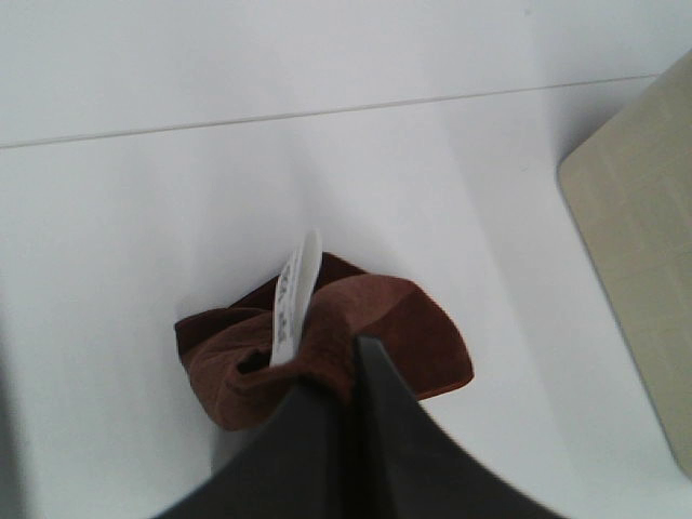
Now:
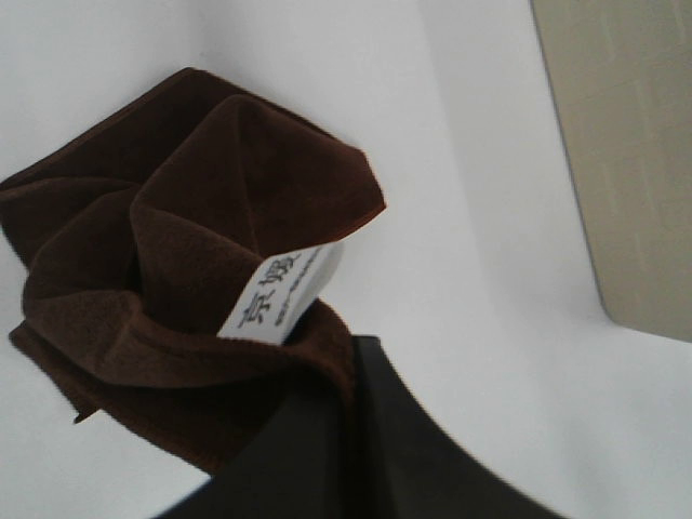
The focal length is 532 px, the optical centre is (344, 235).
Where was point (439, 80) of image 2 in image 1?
[504, 262]
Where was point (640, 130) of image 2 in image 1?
[683, 305]
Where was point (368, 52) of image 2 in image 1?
[445, 242]
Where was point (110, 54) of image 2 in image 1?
[255, 252]
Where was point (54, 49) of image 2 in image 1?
[217, 249]
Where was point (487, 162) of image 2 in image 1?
[551, 330]
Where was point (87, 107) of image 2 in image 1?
[237, 291]
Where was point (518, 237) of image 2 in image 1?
[587, 398]
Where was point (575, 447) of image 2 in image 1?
out of view
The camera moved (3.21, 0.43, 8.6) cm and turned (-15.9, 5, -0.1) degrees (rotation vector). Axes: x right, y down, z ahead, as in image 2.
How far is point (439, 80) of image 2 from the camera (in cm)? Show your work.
In image 1: (504, 262)
Lens distortion: small
Without the rotation = (504, 262) rotated by (15.9, -5, 0.1) degrees = (458, 113)
Parallax in y = 113 - 80 = 33 px
Pixels from centre = 113 - 235 = -122 px
Depth = (focal length * move down - pixels from centre * move ahead) / parallax = (532 * 0.43 - (-122) * 8.6) / 33 = (228.76 - (-1049.2)) / 33 = 1277.96 / 33 = 38.7 cm
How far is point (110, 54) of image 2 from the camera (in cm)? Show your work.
In image 1: (255, 252)
Lens distortion: small
Without the rotation = (255, 252) rotated by (15.9, -5, 0.1) degrees = (203, 100)
Parallax in x = 203 - 110 = 93 px
Pixels from centre = 203 - 344 = -141 px
Depth = (focal length * move right - pixels from centre * move ahead) / parallax = (532 * 3.21 - (-141) * 8.6) / 93 = (1707.72 - (-1212.6)) / 93 = 2920.32 / 93 = 31.4 cm
